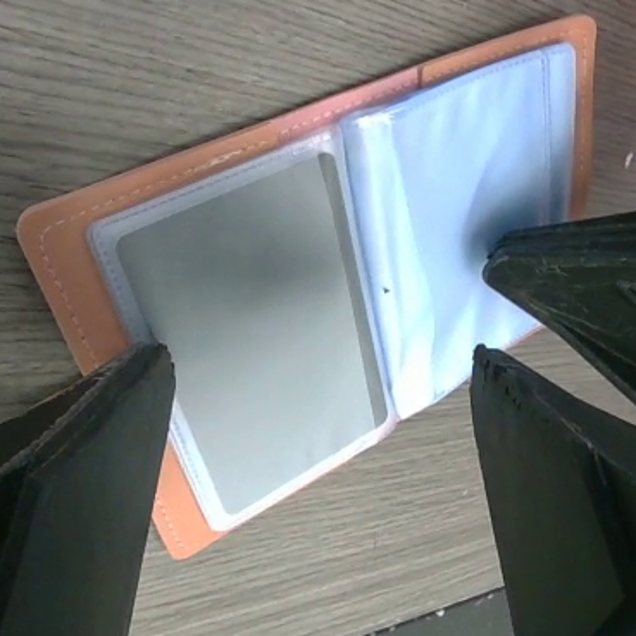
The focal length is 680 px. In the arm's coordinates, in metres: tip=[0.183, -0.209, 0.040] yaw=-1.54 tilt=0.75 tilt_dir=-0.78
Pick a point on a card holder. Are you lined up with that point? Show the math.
Card holder: at (300, 252)
Going straight down, the gripper lands at: (263, 325)
Error right in the picture ≈ 0.012 m
Error up in the picture ≈ 0.018 m
Picture right, in the arm's axes = (cos(yaw), sin(yaw)) = (cos(-1.54), sin(-1.54)) = (0.031, -1.000)
Picture up, in the arm's axes = (-sin(yaw), cos(yaw)) = (1.000, 0.031)
Move = error right × picture right + error up × picture up = 0.012 × (0.031, -1.000) + 0.018 × (1.000, 0.031) = (0.018, -0.011) m
Goal = tip + move = (0.183, -0.209) + (0.018, -0.011) = (0.201, -0.220) m
Distance to move = √(0.018² + (-0.011)²) = 0.021 m
Lined up (within 0.02 m)? 0.021 ≥ 0.02, so no
